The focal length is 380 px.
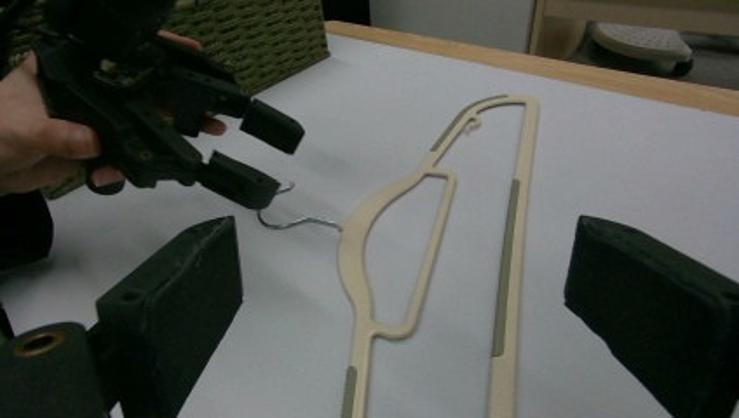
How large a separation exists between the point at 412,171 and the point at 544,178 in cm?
10.5

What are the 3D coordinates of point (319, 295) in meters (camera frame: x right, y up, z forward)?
(-0.032, -0.056, 0.244)

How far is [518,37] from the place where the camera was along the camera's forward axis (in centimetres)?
139.3

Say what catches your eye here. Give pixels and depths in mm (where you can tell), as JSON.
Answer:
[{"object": "hanger", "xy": [358, 235]}, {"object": "hook", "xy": [300, 222], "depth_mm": 296}]

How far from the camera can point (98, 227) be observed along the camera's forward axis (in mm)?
322

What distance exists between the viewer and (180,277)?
0.07 metres

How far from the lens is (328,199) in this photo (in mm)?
311

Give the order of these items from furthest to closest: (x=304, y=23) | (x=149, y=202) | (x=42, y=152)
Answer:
(x=304, y=23) → (x=149, y=202) → (x=42, y=152)

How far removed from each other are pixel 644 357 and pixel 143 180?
8.18 inches

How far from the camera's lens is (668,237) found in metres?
0.24

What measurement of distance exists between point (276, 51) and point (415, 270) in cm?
35.0

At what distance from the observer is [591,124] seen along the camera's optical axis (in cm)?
33.9

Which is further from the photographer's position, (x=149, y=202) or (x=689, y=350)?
(x=149, y=202)

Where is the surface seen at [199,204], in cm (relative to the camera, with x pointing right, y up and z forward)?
(-14.7, 0.3, 32.9)

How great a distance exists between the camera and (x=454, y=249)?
25.7 centimetres

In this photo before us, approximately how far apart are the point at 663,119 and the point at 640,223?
0.468 ft

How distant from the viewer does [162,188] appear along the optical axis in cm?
35.1

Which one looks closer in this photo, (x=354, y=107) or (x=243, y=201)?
(x=243, y=201)
